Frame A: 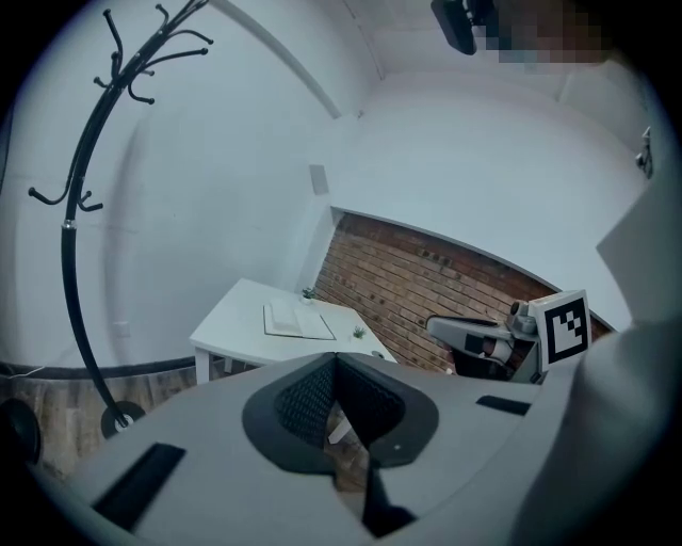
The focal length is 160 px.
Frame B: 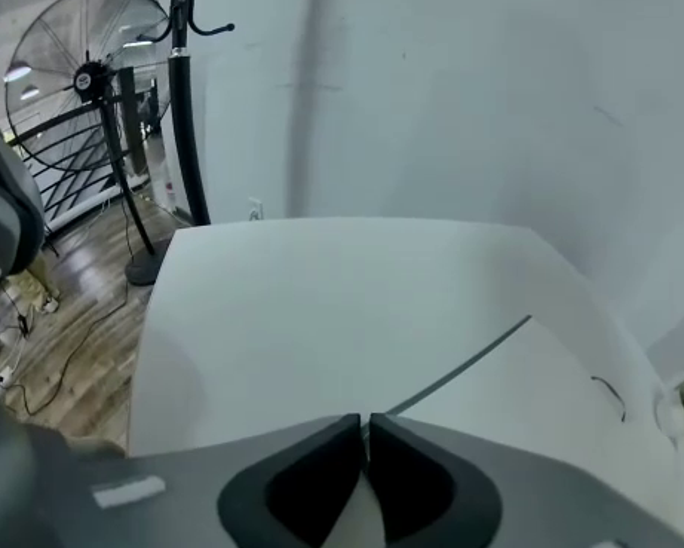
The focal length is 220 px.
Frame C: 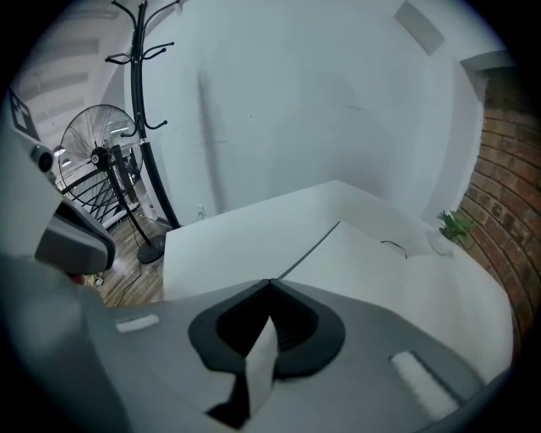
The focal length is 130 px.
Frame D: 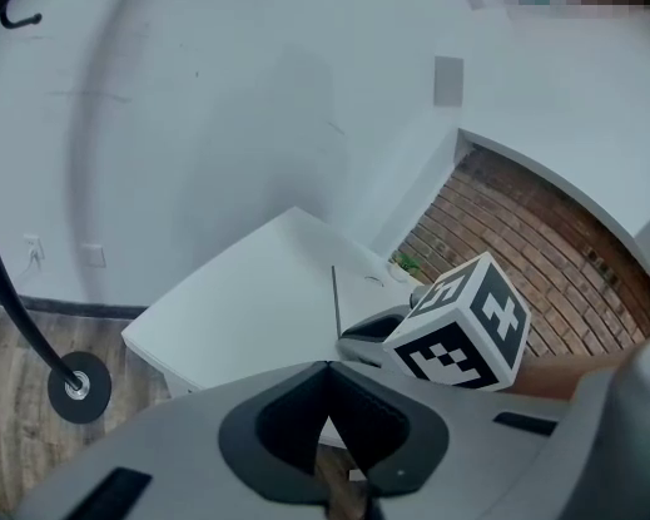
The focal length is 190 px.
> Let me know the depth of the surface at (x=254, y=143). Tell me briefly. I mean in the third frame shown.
Somewhere near 59.8 cm.
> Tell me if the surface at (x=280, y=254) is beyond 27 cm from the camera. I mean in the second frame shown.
No.
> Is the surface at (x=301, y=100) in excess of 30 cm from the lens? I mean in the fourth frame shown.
Yes.
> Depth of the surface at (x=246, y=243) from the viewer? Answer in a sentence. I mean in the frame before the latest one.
The depth is 21.5 cm.
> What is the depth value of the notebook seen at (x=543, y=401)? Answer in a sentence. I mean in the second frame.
The notebook seen at (x=543, y=401) sits about 10.9 cm away.
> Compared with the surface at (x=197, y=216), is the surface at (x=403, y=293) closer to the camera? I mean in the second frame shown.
Yes.
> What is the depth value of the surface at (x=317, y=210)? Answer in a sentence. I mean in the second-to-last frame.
It's about 30.0 cm away.
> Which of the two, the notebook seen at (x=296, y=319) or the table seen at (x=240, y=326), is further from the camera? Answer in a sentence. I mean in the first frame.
The notebook is the farther one.
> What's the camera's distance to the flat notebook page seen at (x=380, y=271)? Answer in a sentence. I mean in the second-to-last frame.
I'd say 15.1 cm.
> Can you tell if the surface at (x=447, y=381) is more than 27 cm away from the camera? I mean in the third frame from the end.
No.
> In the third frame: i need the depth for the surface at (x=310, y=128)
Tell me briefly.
Somewhere near 48.4 cm.
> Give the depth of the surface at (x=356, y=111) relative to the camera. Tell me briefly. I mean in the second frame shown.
56.8 cm from the camera.
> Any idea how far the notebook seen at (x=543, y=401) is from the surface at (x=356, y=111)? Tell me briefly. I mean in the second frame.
Approximately 71.7 cm.
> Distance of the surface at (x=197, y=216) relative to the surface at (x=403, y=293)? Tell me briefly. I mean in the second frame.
Looks like 66.7 cm.
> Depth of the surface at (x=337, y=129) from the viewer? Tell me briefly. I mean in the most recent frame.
61.0 cm from the camera.
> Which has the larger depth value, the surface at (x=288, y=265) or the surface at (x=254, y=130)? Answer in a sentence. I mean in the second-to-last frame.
That's the surface at (x=254, y=130).
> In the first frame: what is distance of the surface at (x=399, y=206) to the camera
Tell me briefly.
92.2 cm from the camera.
